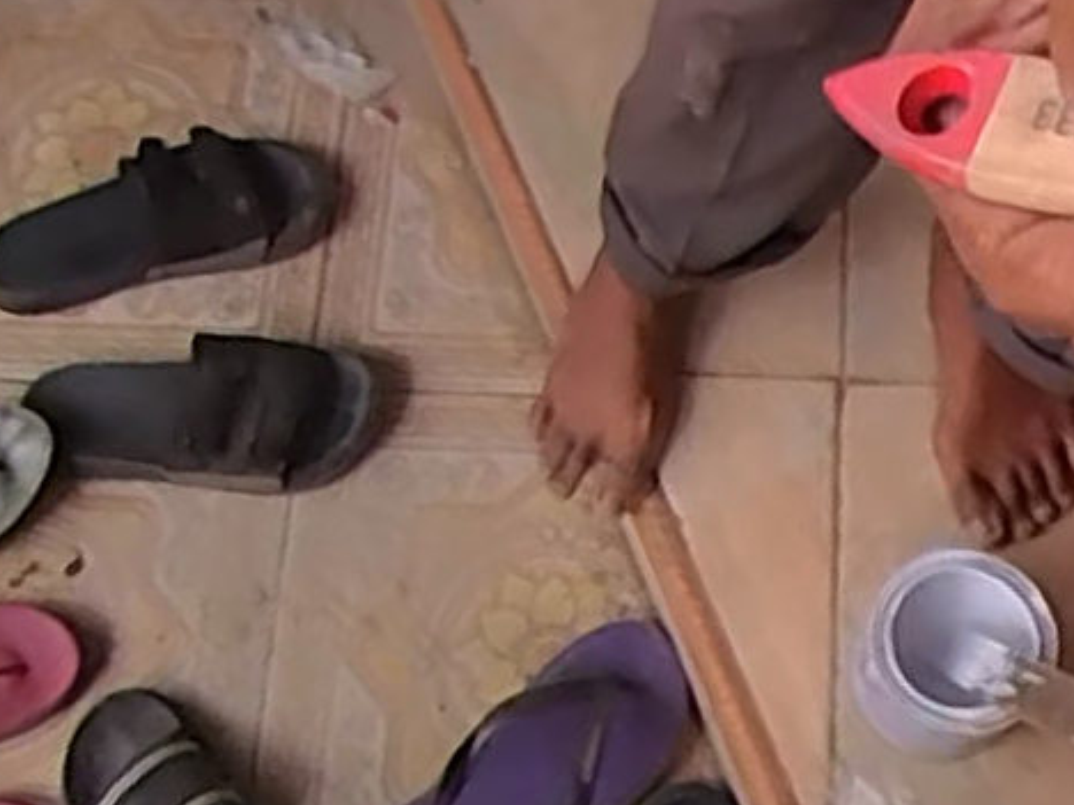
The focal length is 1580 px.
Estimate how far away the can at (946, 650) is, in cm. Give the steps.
Edge pixels: (957, 547), (957, 755)
Physical size ≈ 12.8 cm
Apparent size = 755 − 547 = 208 px
Depth = focal length × physical size / apparent size = 1580 × 12.8 / 208 = 97.2 cm
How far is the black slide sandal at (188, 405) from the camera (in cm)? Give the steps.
Edge pixels: (23, 396), (391, 424)
Physical size ≈ 27.3 cm
Apparent size = √((391 − 23)² + (424 − 396)²) = 369 px
Depth = focal length × physical size / apparent size = 1580 × 27.3 / 369 = 116.9 cm
